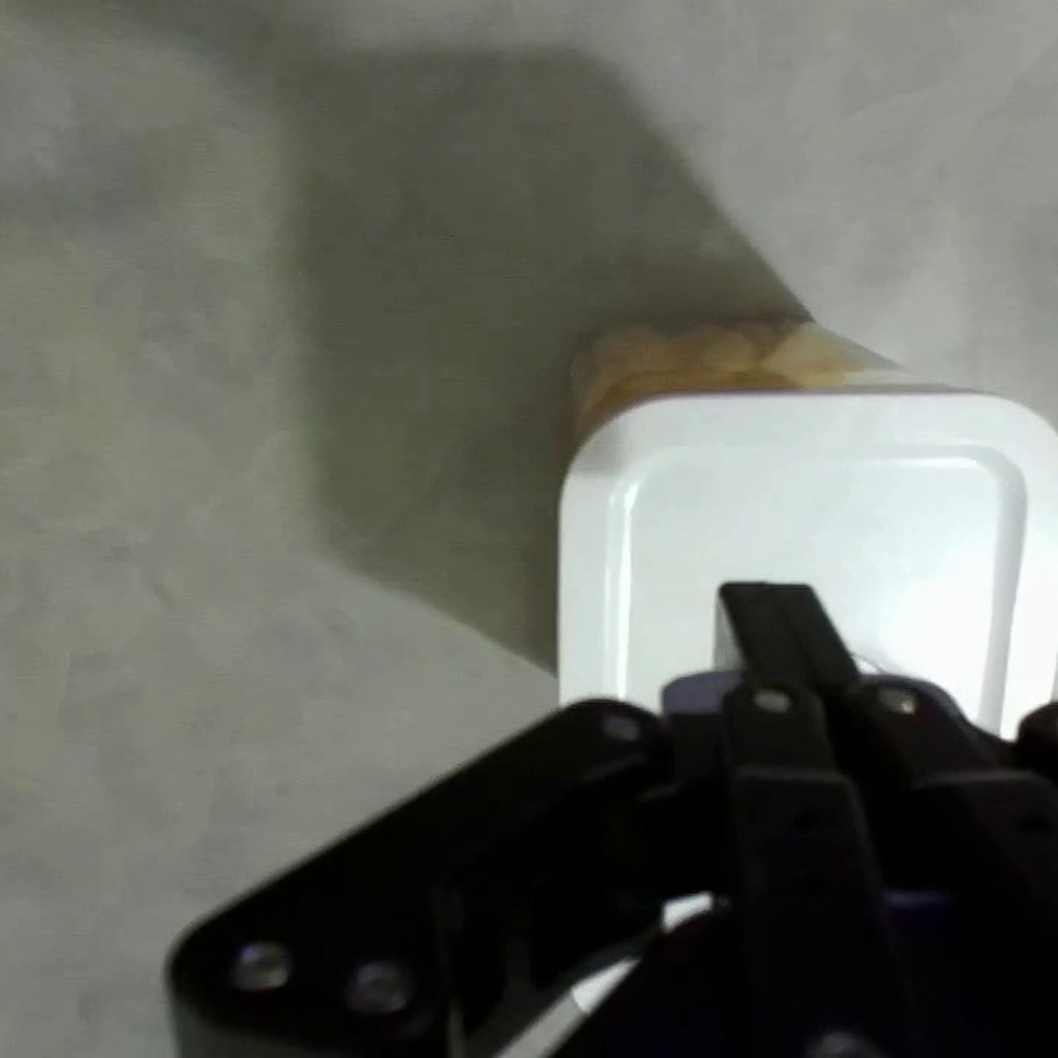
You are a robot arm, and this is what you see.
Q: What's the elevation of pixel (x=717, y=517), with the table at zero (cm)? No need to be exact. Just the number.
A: 16
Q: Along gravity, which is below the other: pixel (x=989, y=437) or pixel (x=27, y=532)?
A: pixel (x=27, y=532)
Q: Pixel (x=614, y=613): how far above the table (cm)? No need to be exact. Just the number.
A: 16
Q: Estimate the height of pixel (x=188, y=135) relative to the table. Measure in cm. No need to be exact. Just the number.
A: 0
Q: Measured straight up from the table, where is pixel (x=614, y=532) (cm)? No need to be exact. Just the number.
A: 16
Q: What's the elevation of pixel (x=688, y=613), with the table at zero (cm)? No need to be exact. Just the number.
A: 16
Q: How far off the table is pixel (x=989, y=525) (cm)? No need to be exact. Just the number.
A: 16
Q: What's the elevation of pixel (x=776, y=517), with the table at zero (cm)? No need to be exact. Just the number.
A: 16
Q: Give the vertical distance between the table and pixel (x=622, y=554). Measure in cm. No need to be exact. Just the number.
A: 16
